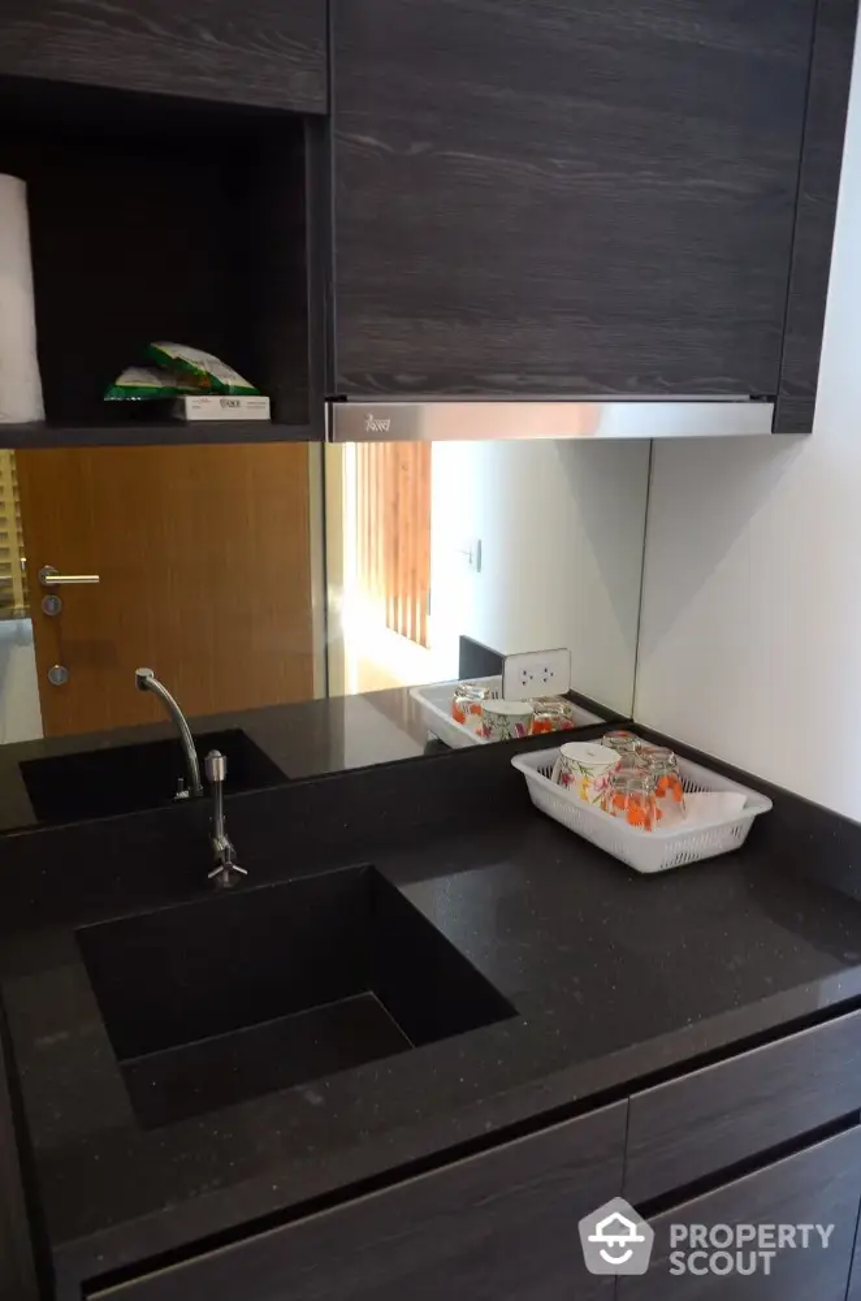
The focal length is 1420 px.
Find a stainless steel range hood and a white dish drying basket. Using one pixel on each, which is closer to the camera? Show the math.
Stainless steel range hood: at (545, 420), depth: about 181.3 cm
White dish drying basket: at (636, 838), depth: about 203.9 cm
Depths: 181.3 < 203.9
Closer to the camera: stainless steel range hood
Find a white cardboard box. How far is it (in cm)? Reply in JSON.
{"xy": [223, 407], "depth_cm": 171.7}
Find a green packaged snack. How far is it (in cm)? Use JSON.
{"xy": [199, 368], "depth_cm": 174.4}
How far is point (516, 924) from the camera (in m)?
1.93
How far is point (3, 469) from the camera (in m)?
1.84
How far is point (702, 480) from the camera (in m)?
2.21
